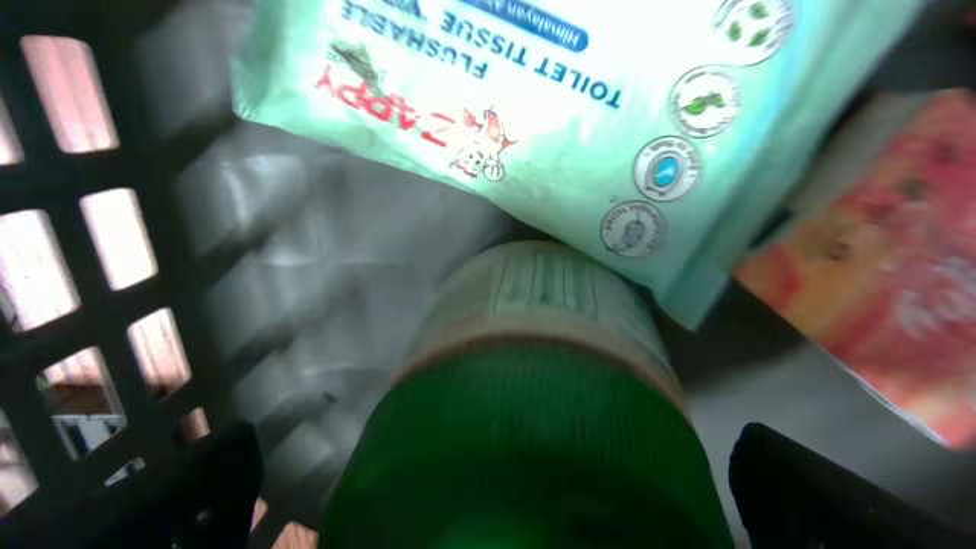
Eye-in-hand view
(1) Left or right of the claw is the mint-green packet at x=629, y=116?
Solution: Right.
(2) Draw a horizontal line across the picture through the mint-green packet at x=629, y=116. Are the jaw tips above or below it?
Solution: Below.
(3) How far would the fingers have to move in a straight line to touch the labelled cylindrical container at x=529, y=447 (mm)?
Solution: 36 mm.
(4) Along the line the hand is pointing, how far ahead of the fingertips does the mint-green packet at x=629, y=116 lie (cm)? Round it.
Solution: 4 cm.
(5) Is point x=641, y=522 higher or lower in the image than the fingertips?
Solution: Lower.
